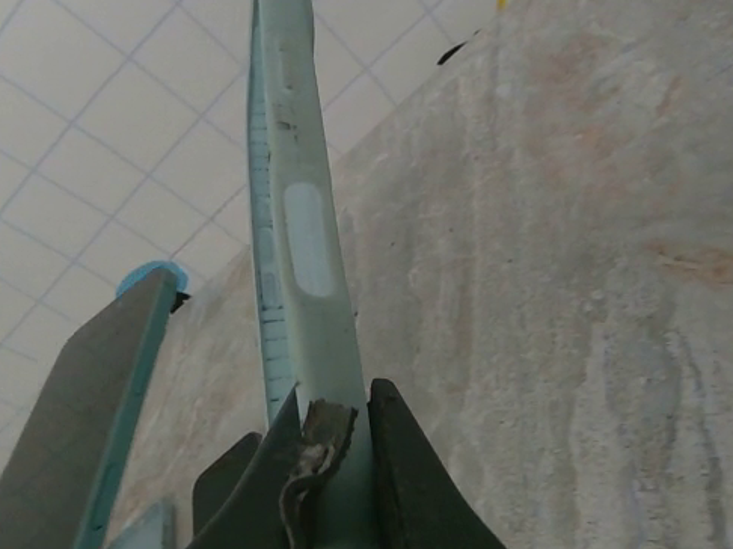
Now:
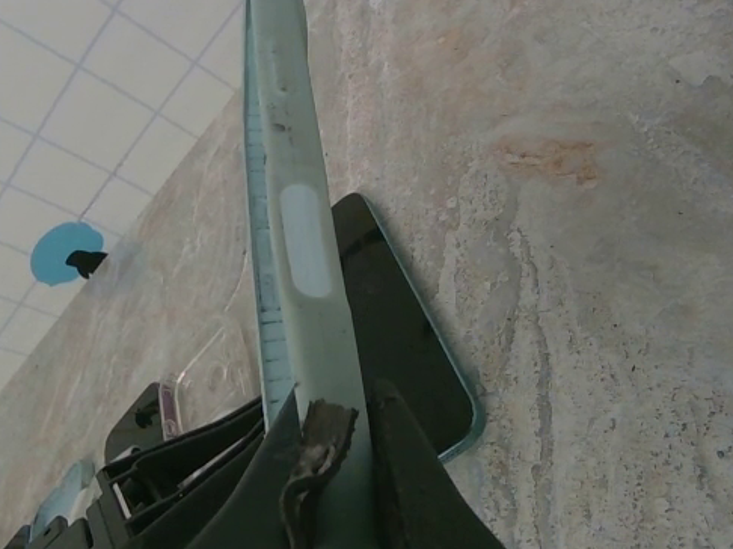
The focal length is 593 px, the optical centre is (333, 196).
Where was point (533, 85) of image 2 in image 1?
[686, 192]
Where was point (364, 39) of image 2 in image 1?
[491, 125]
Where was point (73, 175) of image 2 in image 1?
[173, 216]
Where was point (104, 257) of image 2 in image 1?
[187, 298]
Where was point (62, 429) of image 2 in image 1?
[134, 465]
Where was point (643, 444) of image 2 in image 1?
out of view
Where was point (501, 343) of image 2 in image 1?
[661, 440]
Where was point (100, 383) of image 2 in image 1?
[181, 425]
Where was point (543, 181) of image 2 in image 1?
[703, 287]
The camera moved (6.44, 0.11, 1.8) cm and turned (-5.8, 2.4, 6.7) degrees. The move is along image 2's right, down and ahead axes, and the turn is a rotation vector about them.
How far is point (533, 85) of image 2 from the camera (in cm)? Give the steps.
Same point in image 1: (686, 192)
Lens distortion: small
Corrected for the turn = (686, 192) rotated by (5.8, -2.4, -6.7) degrees = (650, 93)
Disparity in x = 650 − 533 = 117 px
Pixels from centre = 650 − 333 = 317 px
Depth = (focal length × move right − pixels from centre × move ahead) ÷ disparity = (593 × 6.44 − 317 × 1.8) ÷ 117 = (3818.92 − 570.6) ÷ 117 = 3248.32 ÷ 117 = 27.8 cm
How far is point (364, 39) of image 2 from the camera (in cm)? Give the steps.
Same point in image 1: (491, 125)
Lens distortion: small
Corrected for the turn = (491, 125) rotated by (5.8, -2.4, -6.7) degrees = (455, 47)
Disparity in x = 455 − 364 = 91 px
Pixels from centre = 455 − 333 = 122 px
Depth = (focal length × move right − pixels from centre × move ahead) ÷ disparity = (593 × 6.44 − 122 × 1.8) ÷ 91 = (3818.92 − 219.6) ÷ 91 = 3599.32 ÷ 91 = 39.6 cm
